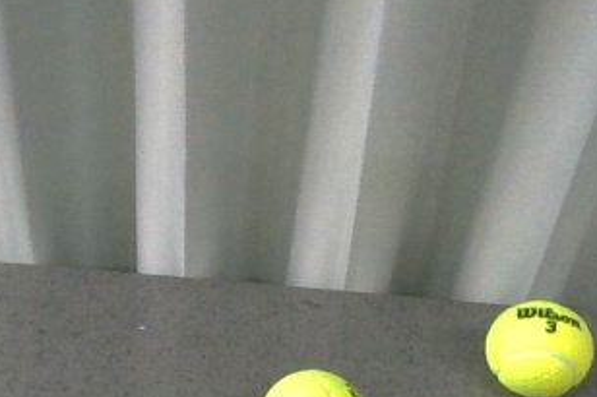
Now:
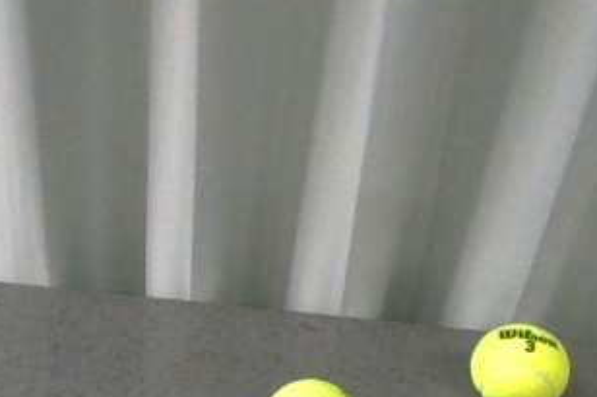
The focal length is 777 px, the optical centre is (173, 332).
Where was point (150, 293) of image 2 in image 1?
[141, 269]
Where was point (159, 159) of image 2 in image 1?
[147, 127]
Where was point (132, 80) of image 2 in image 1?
[115, 41]
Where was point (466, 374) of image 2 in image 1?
[480, 355]
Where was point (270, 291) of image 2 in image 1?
[270, 266]
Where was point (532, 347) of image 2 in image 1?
[553, 327]
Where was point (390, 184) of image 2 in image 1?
[398, 150]
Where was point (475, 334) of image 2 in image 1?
[490, 308]
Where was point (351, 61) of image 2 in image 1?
[354, 15]
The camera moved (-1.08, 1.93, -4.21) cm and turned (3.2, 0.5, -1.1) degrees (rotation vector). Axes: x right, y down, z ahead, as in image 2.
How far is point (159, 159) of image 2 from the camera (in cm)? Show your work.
Same point in image 1: (147, 127)
Lens distortion: small
With the camera's turn undone = (147, 127) rotated by (-3.2, -0.5, 1.1) degrees = (144, 172)
Shift in x = 144 − 159 = -15 px
Pixels from centre = 144 − 173 = -29 px
Depth = (focal length × move right − pixels from centre × move ahead) ÷ shift = (777 × (-1.08) − (-29) × (-4.21)) ÷ (-15) = (-839.16 − 122.09) ÷ (-15) = -961.25 ÷ (-15) = 64.1 cm
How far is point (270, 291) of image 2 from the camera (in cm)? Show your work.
Same point in image 1: (270, 266)
Lens distortion: small
With the camera's turn undone = (270, 266) rotated by (-3.2, -0.5, 1.1) degrees = (264, 311)
Shift in y = 311 − 291 = 20 px
Pixels from centre = 311 − 332 = -21 px
Depth = (focal length × move down − pixels from centre × move ahead) ÷ shift = (777 × 1.93 − (-21) × (-4.21)) ÷ 20 = (1499.61 − 88.41) ÷ 20 = 1411.2 ÷ 20 = 70.6 cm
